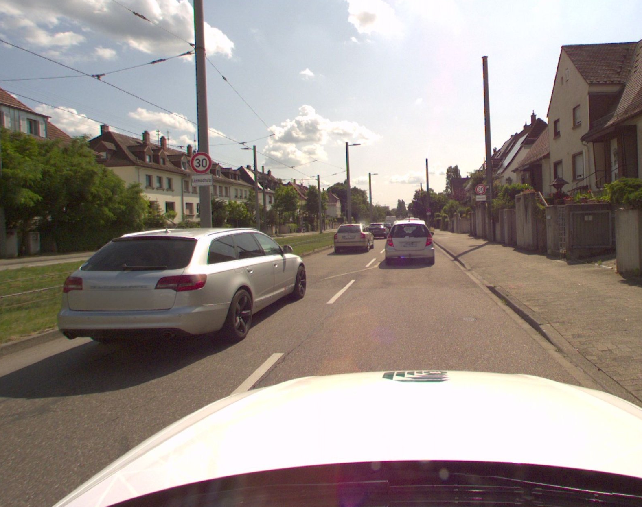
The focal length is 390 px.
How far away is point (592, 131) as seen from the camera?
16541 mm

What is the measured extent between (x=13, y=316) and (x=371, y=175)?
178 feet

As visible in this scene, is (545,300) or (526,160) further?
(526,160)

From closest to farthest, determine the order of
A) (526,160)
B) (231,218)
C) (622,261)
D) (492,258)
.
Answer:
(622,261) < (492,258) < (526,160) < (231,218)

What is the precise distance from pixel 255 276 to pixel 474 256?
10.4 meters

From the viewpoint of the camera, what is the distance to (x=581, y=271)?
8.79m

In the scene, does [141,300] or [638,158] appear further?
[638,158]

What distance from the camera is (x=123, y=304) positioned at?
4.60 m

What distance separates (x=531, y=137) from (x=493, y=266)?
103ft

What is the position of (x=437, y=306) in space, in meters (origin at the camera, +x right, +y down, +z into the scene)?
(2.08, 0.93, 6.79)

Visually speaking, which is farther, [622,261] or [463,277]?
[463,277]

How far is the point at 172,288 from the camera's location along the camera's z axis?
4.59 metres

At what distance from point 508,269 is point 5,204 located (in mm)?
30087

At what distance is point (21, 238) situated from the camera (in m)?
30.4

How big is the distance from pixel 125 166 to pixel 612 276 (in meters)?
48.3

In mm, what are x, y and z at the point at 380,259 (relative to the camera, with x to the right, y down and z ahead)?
(2455, 256, 15582)

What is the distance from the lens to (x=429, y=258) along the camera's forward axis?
13.2 meters

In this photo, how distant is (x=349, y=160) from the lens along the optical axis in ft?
119

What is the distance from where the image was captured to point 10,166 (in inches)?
1116

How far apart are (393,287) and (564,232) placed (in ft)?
23.4

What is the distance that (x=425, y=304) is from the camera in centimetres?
696

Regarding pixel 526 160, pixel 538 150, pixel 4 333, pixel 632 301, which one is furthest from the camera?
pixel 526 160

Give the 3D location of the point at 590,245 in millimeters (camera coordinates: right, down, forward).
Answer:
(8341, -160, 10780)
